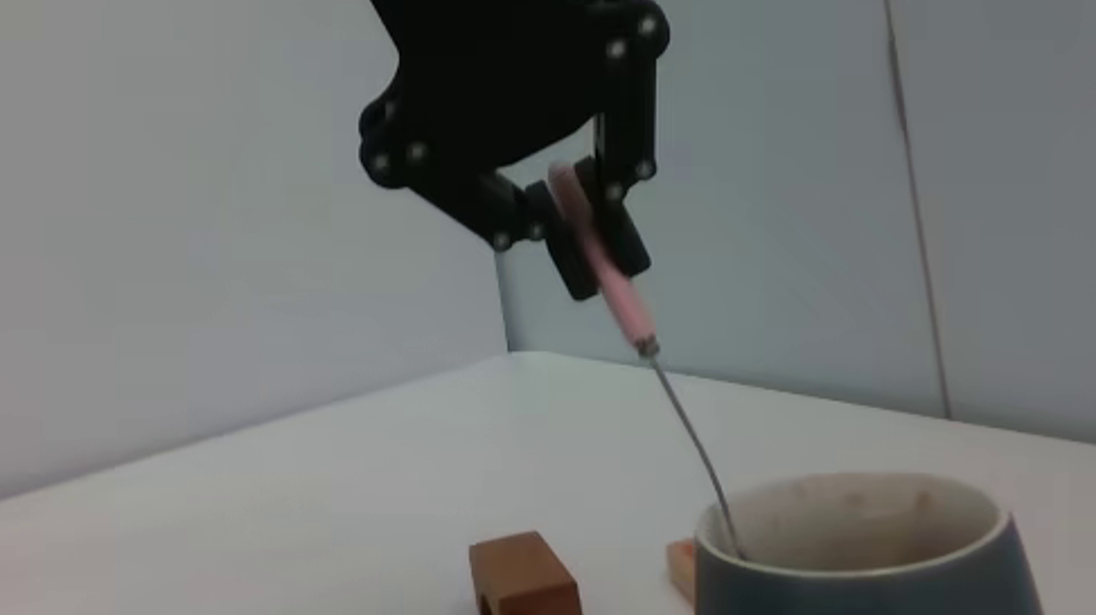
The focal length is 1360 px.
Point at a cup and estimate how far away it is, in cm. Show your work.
Position in the image: (873, 582)
Edges: (697, 581), (1031, 581)
Apparent size = 1031 - 697 = 334 px
True size ≈ 8.1 cm
Distance = focal length * true size / apparent size = 1360 * 8.1 / 334 = 33.0 cm
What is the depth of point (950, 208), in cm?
70.8
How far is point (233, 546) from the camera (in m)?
0.677
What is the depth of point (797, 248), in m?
0.797
